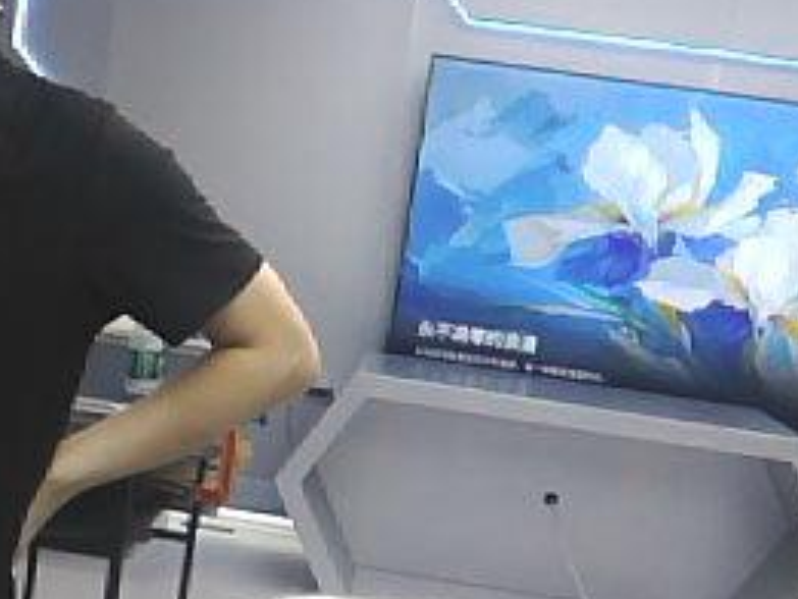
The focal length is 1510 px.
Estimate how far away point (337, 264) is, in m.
5.41
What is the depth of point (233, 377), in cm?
136.0
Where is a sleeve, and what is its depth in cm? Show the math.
Location: (166, 261)
Endpoints: (92, 182), (212, 317)
Span in the image = √((212 − 92)² + (317 − 182)²) = 181 px
Real span ≈ 15.5 cm
Distance from the camera = focal length × real span ÷ span in the image = 1510 × 15.5 ÷ 181 = 129.3 cm
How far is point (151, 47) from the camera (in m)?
5.61
